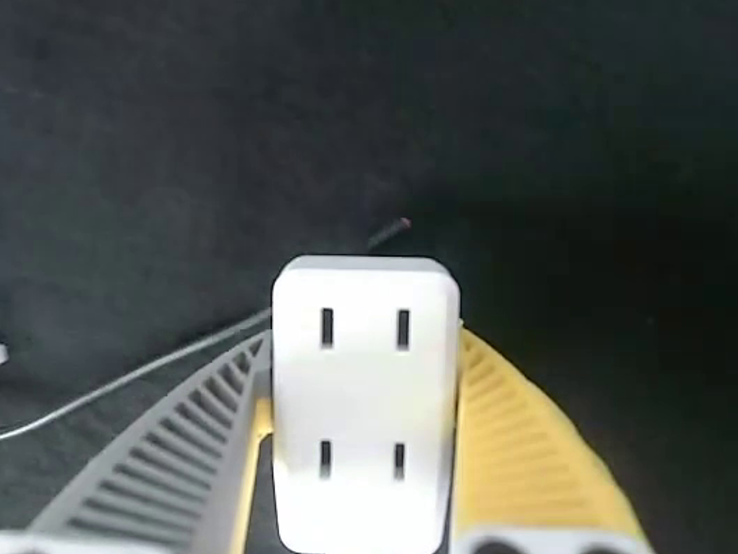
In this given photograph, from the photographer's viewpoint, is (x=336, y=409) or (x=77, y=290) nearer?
(x=336, y=409)

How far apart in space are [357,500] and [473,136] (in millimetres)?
70

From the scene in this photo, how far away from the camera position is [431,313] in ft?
0.336

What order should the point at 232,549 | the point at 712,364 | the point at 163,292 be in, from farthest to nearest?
the point at 163,292 > the point at 712,364 > the point at 232,549

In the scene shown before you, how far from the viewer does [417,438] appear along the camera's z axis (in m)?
0.107

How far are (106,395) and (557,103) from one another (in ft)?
0.411

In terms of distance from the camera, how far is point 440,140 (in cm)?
12.2

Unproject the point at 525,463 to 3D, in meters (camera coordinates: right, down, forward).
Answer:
(0.023, 0.027, 0.093)

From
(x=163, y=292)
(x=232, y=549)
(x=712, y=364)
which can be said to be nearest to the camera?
(x=232, y=549)

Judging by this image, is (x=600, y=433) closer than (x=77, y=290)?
Yes

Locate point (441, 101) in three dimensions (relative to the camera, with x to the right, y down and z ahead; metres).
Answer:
(0.014, -0.034, 0.121)

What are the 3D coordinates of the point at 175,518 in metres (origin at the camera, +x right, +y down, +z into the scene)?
(-0.025, 0.031, 0.082)

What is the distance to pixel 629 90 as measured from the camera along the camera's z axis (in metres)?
0.111

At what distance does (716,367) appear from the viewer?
0.114 m

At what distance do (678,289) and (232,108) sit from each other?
95mm

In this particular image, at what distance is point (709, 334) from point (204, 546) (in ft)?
0.297

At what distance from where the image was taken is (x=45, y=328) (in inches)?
6.33

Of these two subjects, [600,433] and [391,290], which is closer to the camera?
[391,290]

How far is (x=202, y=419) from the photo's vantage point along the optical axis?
0.100m

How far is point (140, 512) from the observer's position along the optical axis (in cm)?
8.2

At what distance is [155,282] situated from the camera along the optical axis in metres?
0.148

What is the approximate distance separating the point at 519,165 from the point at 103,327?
0.106 meters

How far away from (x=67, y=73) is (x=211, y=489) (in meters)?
0.108
